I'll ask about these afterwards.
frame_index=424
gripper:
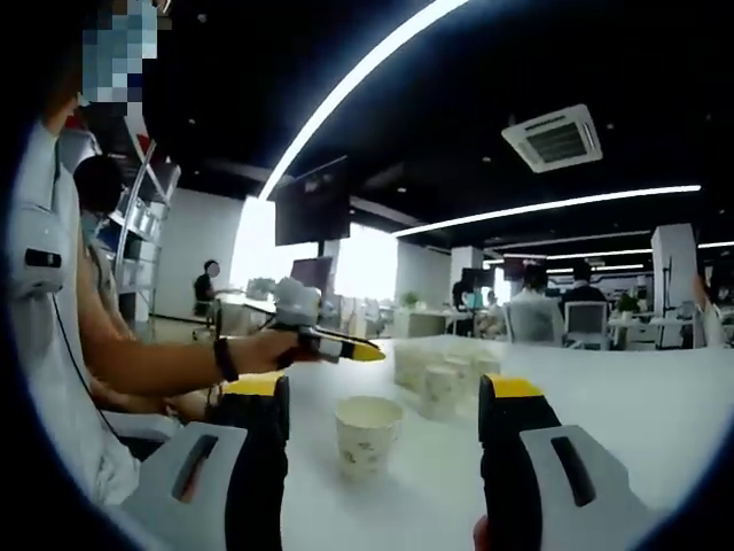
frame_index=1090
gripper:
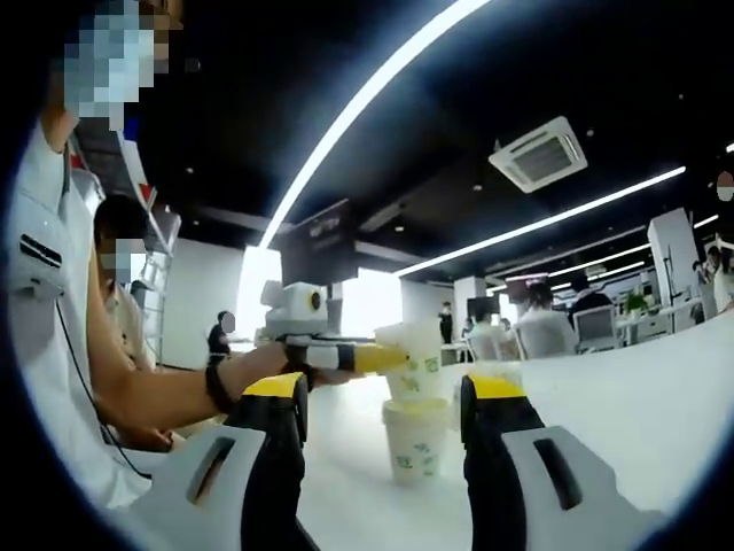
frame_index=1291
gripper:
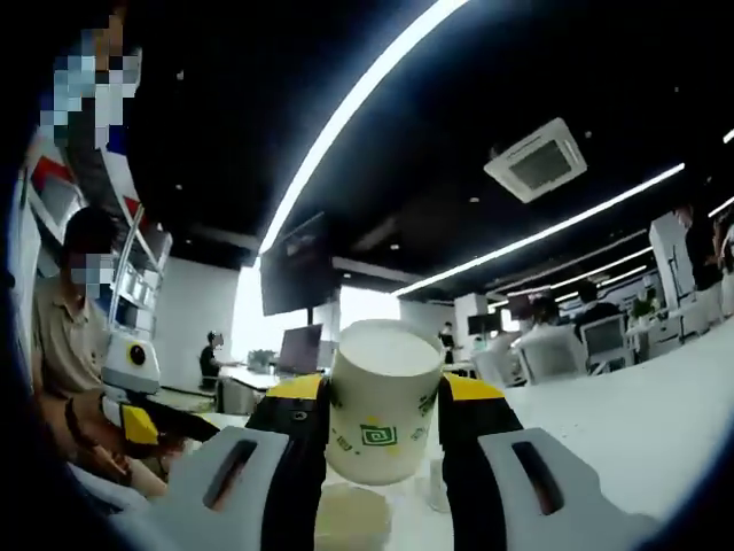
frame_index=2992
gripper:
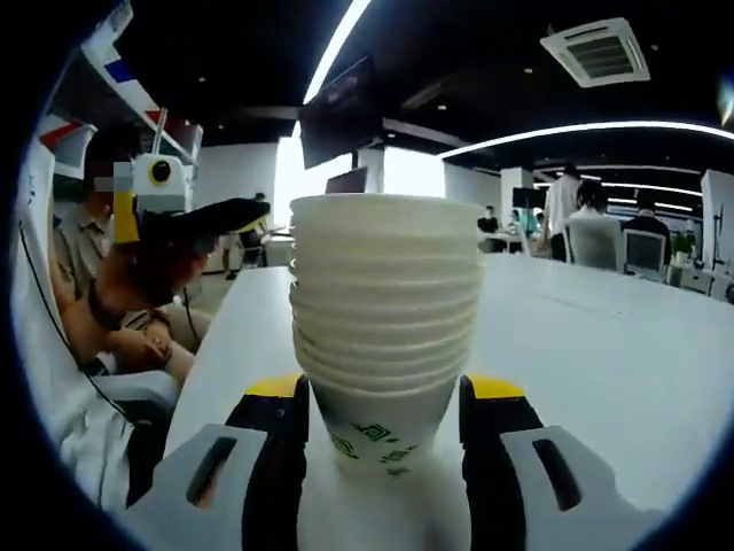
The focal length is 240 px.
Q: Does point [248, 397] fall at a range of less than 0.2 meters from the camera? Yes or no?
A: Yes
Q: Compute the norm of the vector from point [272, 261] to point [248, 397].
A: It's about 2.85 meters.
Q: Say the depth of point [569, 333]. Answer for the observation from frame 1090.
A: Point [569, 333] sits about 1.17 meters away.
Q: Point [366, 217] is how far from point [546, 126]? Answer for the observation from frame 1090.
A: Somewhere around 3.23 meters.
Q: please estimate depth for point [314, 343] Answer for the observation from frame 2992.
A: Depth: 0.08 meters.
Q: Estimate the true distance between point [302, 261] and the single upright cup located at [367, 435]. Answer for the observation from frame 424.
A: Straight line: 1.17 meters.
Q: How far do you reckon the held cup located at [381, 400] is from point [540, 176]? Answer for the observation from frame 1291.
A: Roughly 2.86 meters in a straight line.
